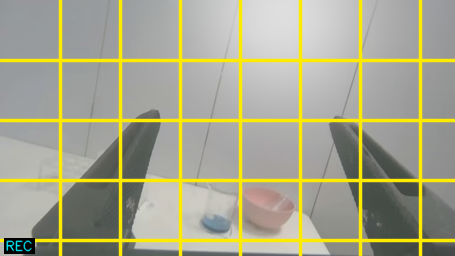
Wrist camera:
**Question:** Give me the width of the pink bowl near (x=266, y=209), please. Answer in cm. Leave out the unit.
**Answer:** 12.4

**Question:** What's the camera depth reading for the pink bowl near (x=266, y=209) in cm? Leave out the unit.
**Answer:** 56.1

